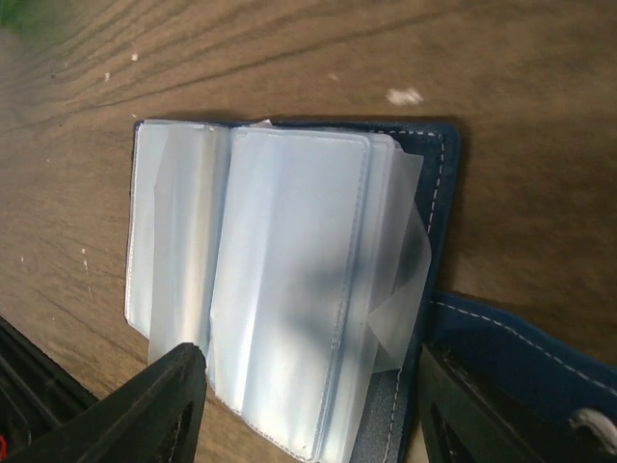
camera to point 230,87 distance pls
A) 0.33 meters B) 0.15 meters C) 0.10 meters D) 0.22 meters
B
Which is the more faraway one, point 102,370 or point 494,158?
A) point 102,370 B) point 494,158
A
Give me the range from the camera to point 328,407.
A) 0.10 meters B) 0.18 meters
A
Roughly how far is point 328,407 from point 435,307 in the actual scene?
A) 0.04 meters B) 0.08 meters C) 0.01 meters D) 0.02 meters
A
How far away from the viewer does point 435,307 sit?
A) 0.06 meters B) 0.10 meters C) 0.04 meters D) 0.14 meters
B
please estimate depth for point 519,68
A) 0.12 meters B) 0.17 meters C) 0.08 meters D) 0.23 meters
C
